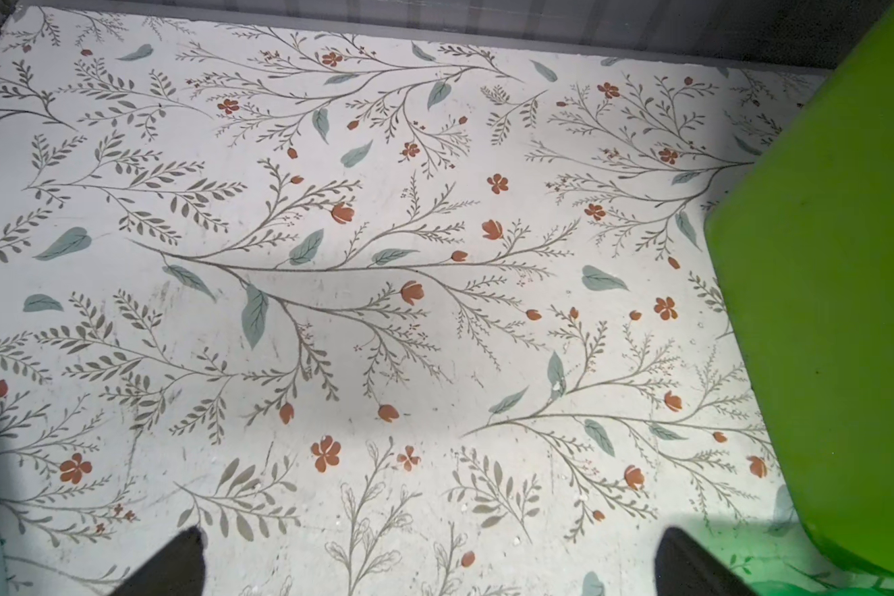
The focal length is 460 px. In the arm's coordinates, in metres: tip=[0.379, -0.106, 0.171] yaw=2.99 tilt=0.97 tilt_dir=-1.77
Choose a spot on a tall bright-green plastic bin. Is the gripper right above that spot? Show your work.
Tall bright-green plastic bin: at (892, 241)
Where the gripper would land: (398, 563)
Offset right in the picture ≈ 0.215 m
Offset up in the picture ≈ 0.117 m
Picture right, in the arm's axes = (cos(yaw), sin(yaw)) = (cos(2.99), sin(2.99)) = (-0.989, 0.151)
Picture up, in the arm's axes = (-sin(yaw), cos(yaw)) = (-0.151, -0.989)
Move = offset right * picture right + offset up * picture up = 0.215 * (-0.989, 0.151) + 0.117 * (-0.151, -0.989) = (-0.230, -0.083) m
Goal = tip + move = (0.379, -0.106) + (-0.230, -0.083) = (0.149, -0.189) m
Distance to move = sqrt((-0.230)^2 + (-0.083)^2) = 0.245 m
Lined up (within 0.02 m)? 0.245 >= 0.02, so no
